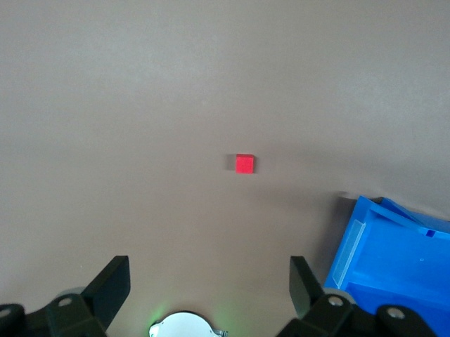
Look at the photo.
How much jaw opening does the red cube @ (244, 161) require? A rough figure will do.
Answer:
4 cm
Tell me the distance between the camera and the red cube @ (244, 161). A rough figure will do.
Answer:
56 cm
